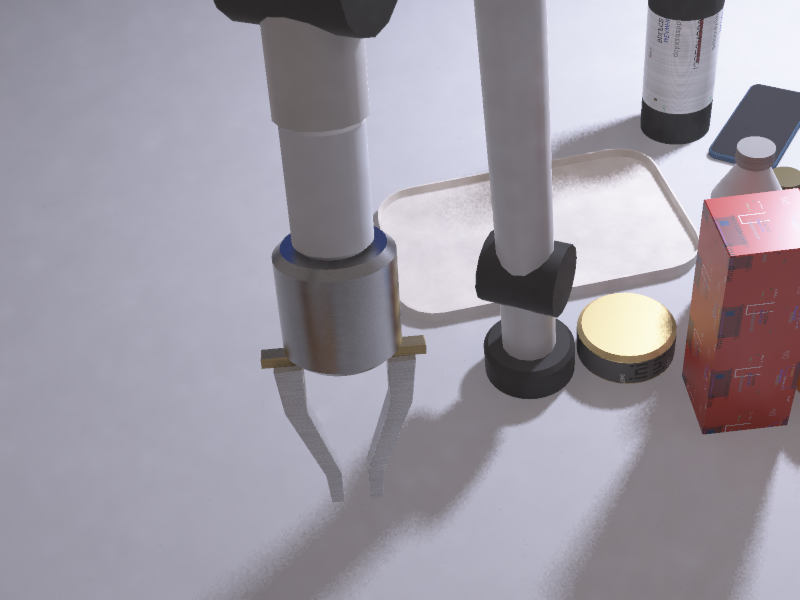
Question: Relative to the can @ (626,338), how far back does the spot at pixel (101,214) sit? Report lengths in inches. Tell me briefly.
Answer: Approximately 10.8 inches.

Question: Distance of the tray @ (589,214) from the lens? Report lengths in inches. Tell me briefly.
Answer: That's 40.0 inches.

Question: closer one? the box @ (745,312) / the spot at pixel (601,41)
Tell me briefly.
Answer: The box @ (745,312) is closer.

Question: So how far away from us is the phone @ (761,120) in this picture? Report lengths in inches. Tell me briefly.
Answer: Estimated at 42.9 inches.

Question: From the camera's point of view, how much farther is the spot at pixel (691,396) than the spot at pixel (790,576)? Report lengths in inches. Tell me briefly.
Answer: Approximately 4.7 inches.

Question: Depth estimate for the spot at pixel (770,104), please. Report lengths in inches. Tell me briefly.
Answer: 43.7 inches or so.

